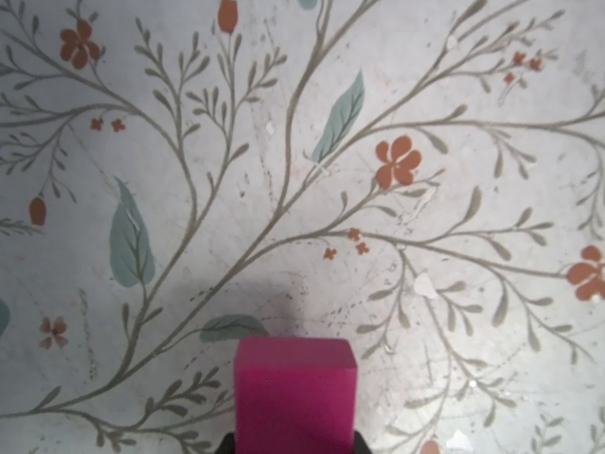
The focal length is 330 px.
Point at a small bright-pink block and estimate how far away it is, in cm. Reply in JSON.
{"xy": [294, 375], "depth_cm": 7.5}
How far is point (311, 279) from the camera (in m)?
0.11
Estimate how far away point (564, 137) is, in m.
0.11
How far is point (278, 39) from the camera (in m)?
0.10
